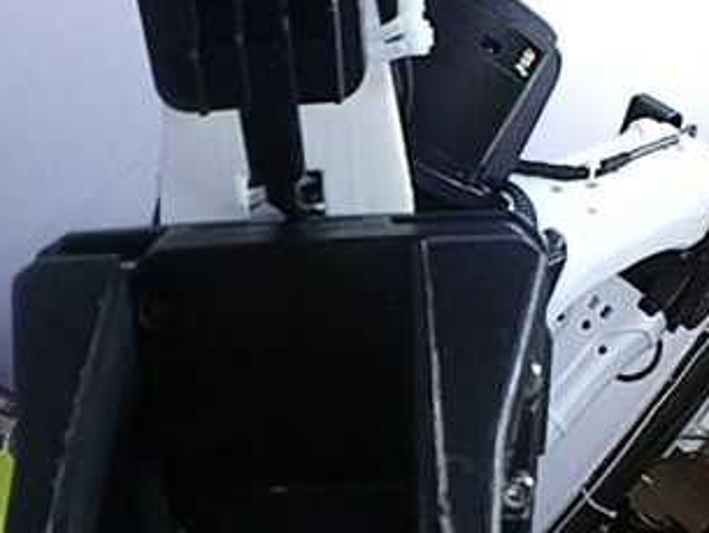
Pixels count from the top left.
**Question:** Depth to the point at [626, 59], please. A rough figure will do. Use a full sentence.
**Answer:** Looking through the camera, the point at [626, 59] is about 25 in away.

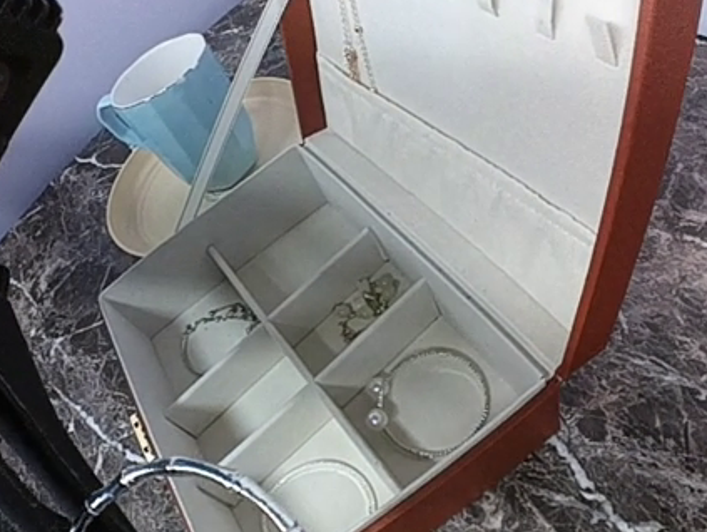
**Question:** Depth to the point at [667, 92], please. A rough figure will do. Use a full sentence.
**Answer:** Looking through the camera, the point at [667, 92] is about 5 in away.

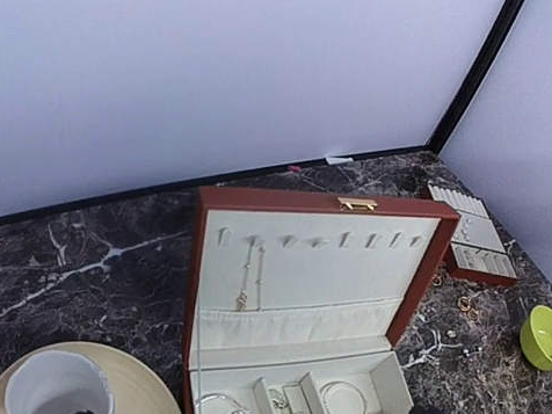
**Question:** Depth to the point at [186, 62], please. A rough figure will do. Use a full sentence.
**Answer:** Looking through the camera, the point at [186, 62] is about 18 in away.

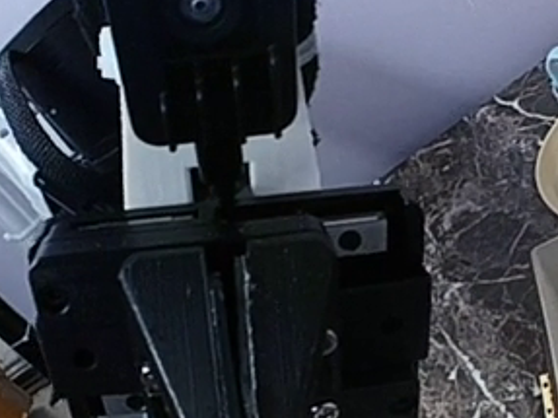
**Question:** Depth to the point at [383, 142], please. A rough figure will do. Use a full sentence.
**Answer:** Looking through the camera, the point at [383, 142] is about 30 in away.

